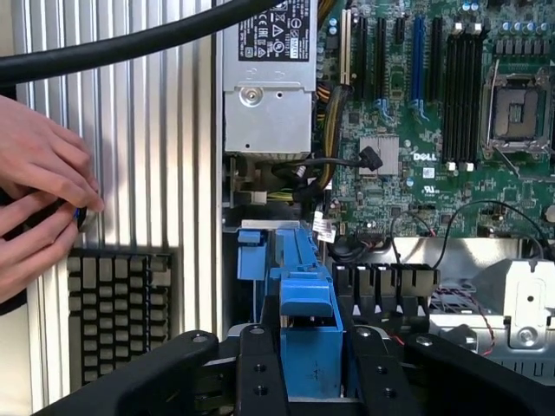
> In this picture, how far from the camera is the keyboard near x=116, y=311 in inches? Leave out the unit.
16.0
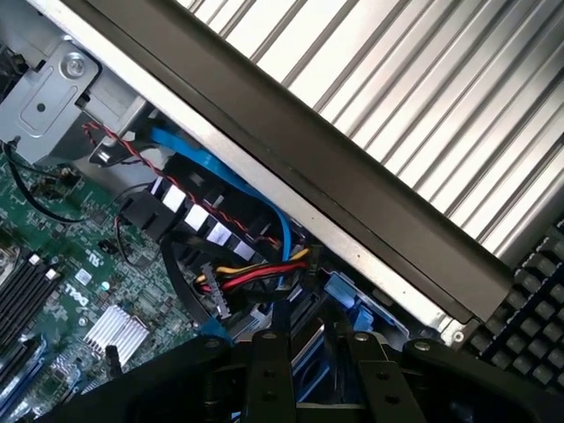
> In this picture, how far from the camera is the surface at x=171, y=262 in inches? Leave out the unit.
6.7
